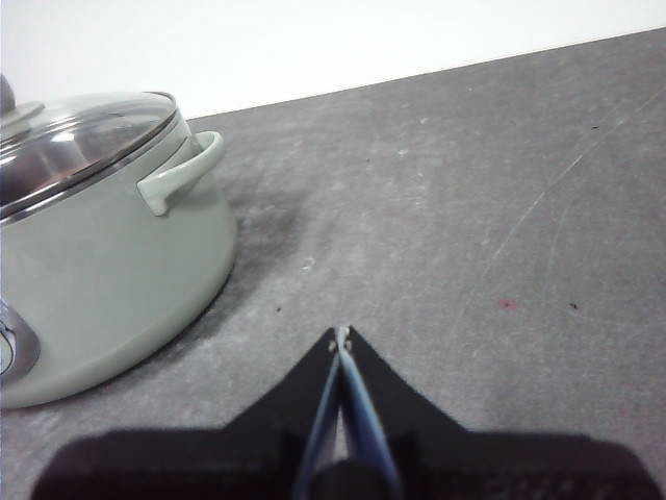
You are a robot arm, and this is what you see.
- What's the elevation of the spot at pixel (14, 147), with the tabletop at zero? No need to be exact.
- 6 in
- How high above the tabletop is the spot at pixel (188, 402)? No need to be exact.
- 0 in
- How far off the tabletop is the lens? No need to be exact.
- 8 in
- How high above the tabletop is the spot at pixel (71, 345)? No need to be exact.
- 2 in
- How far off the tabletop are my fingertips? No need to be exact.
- 5 in
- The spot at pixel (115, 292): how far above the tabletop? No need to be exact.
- 3 in
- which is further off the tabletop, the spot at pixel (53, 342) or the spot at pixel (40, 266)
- the spot at pixel (40, 266)
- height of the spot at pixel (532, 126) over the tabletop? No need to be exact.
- 0 in
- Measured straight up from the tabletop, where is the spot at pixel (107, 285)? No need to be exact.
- 3 in
